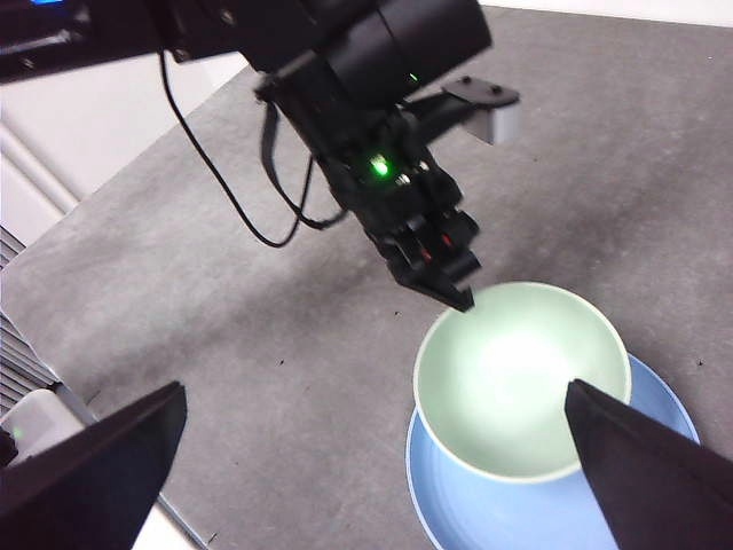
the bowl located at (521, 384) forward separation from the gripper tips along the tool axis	212 millimeters
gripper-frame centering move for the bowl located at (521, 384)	104 millimeters to the right; 136 millimeters down
